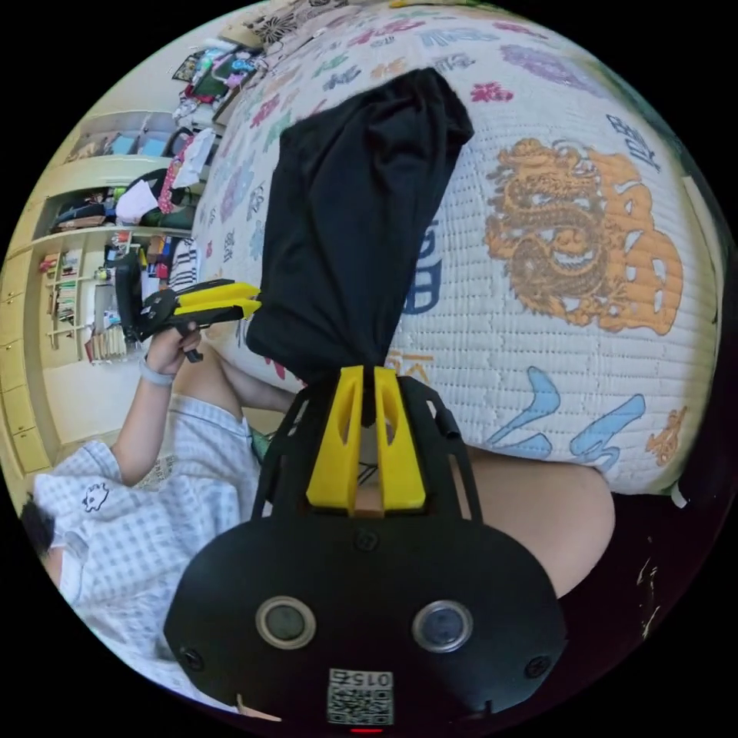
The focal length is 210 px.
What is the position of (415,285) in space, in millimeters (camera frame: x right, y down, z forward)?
(36, -70, 158)

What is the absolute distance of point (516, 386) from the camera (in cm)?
12.3

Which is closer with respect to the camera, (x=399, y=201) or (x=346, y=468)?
(x=346, y=468)

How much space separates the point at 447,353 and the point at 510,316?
5.1 cm

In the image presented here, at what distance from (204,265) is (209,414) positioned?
39.5cm

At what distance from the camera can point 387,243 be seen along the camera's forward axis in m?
0.149

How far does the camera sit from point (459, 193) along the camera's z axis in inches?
4.75

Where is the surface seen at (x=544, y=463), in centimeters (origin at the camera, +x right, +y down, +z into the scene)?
(12.6, 6.3, 11.6)

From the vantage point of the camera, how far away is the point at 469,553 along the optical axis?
0.039 m

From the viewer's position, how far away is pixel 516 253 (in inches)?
4.33

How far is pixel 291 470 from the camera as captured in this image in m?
0.065

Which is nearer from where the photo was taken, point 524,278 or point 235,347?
point 524,278

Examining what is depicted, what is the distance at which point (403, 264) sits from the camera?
5.89 inches

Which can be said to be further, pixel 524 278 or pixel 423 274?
pixel 423 274

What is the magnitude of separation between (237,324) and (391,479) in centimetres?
37.8

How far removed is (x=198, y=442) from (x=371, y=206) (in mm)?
463

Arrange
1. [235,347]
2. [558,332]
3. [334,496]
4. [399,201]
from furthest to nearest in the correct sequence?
1. [235,347]
2. [399,201]
3. [558,332]
4. [334,496]

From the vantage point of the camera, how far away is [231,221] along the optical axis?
0.324 m

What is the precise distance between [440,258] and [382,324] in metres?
0.067

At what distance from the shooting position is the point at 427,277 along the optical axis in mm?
151

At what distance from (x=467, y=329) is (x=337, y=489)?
129 mm

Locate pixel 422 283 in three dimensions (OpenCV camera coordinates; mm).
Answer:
(41, -70, 154)

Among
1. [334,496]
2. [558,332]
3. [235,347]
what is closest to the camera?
[334,496]
